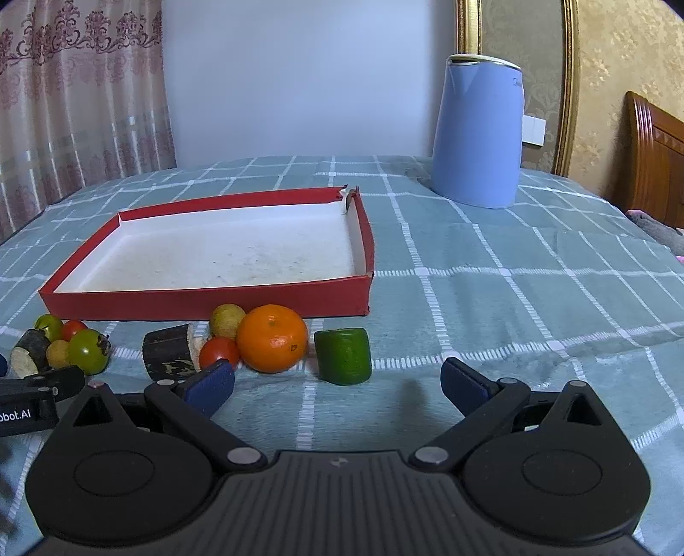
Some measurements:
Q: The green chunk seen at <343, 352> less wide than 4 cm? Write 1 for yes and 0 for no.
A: 1
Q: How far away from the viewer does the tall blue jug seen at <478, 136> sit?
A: about 38.8 cm
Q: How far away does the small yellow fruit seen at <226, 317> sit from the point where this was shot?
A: about 20.3 cm
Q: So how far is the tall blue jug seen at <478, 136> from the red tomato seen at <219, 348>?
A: about 42.2 cm
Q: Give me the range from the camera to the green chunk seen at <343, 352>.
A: about 17.3 cm
